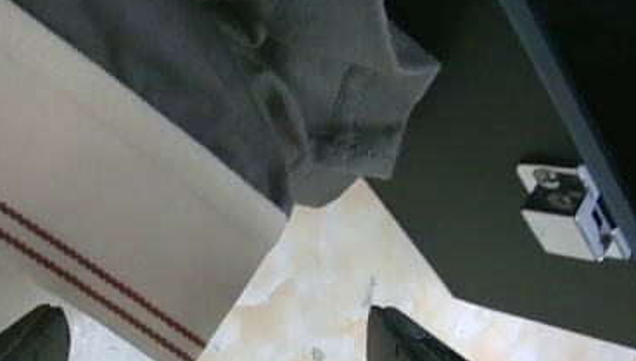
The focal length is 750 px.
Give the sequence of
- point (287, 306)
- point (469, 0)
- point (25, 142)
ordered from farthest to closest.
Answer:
point (287, 306)
point (469, 0)
point (25, 142)

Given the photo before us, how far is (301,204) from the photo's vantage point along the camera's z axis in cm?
20.3

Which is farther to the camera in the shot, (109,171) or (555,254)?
(555,254)

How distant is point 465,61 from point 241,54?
4.4 cm

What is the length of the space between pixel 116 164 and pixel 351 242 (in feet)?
0.376

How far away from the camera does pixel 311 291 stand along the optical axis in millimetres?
217

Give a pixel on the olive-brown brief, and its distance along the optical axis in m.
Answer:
(196, 4), 0.125 m

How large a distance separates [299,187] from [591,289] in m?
0.078

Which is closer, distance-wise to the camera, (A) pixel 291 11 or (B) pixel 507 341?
(A) pixel 291 11

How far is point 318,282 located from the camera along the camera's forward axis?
8.58 inches

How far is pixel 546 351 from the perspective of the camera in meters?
0.299

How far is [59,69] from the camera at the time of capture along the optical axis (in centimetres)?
11.5

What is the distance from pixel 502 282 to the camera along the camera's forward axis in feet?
0.741

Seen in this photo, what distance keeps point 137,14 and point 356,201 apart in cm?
11.9

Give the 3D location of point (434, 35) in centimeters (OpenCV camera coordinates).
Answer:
(2.2, -2.8, 15.1)

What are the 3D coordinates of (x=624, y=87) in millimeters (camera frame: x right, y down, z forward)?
(83, -25, 219)

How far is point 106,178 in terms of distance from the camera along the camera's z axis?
11.9 centimetres

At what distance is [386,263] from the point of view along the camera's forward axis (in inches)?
9.26
